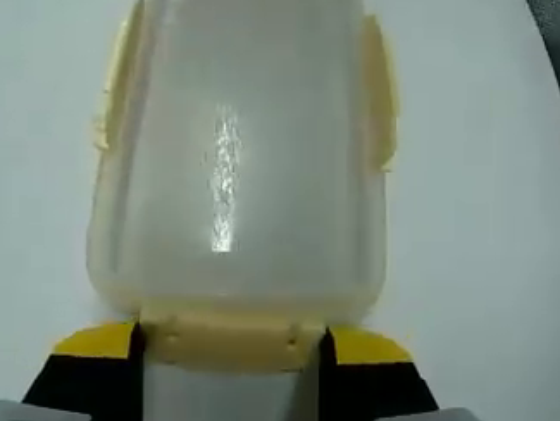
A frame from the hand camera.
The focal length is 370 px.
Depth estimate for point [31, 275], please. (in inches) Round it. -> Around 5 inches.
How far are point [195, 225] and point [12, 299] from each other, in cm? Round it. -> Around 9 centimeters.
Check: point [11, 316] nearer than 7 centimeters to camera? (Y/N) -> N.
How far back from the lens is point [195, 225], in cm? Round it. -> Around 13 centimeters.
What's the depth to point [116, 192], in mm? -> Around 129 millimeters.
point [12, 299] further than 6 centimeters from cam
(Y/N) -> Y.
